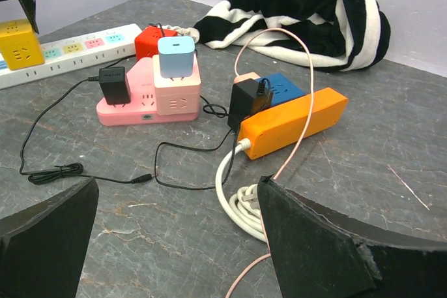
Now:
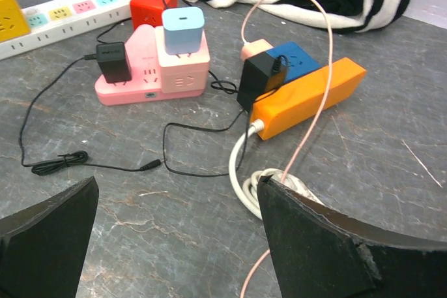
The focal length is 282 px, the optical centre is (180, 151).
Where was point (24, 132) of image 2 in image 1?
[26, 146]
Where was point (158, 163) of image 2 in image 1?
[149, 177]
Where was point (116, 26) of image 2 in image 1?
[121, 61]
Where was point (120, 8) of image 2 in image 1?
[127, 45]
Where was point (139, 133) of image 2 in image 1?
[134, 150]
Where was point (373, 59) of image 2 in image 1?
[358, 94]
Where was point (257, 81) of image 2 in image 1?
[244, 104]
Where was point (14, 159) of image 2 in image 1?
[13, 169]
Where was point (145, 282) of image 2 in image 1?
[126, 289]
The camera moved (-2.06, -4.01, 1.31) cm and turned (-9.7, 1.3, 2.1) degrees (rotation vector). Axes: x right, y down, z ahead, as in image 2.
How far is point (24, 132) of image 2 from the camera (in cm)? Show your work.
Same point in image 1: (26, 146)
Lens distortion: small
With the camera's turn undone = (26, 146) rotated by (9.7, -1.3, -2.1) degrees = (14, 103)
Shift in y = 103 - 132 = -29 px
Pixels from centre = 103 - 151 = -48 px
Depth = (focal length * move down - pixels from centre * move ahead) / shift = (282 * (-4.01) - (-48) * 1.31) / (-29) = (-1130.82 - (-62.88)) / (-29) = -1067.94 / (-29) = 36.8 cm
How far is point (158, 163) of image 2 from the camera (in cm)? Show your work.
Same point in image 1: (149, 177)
Lens distortion: small
With the camera's turn undone = (149, 177) rotated by (9.7, -1.3, -2.1) degrees = (143, 130)
Shift in y = 130 - 163 = -33 px
Pixels from centre = 130 - 151 = -21 px
Depth = (focal length * move down - pixels from centre * move ahead) / shift = (282 * (-4.01) - (-21) * 1.31) / (-33) = (-1130.82 - (-27.51)) / (-33) = -1103.31 / (-33) = 33.4 cm
